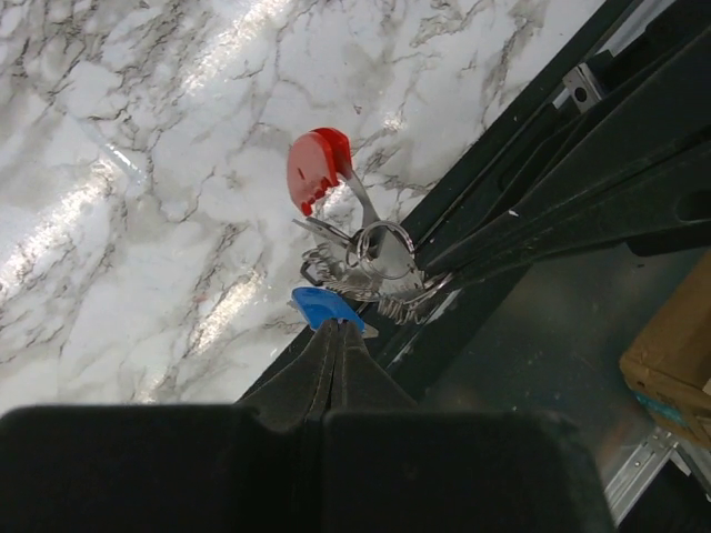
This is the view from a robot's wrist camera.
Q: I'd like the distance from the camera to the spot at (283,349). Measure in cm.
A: Approximately 41.7 centimetres.
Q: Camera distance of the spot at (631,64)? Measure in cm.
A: Approximately 15.3 centimetres.
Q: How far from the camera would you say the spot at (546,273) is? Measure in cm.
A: Approximately 52.0 centimetres.
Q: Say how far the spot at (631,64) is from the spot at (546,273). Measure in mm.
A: Approximately 395 millimetres.
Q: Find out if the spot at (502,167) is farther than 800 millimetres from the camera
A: No.
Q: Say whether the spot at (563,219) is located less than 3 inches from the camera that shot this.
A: No.
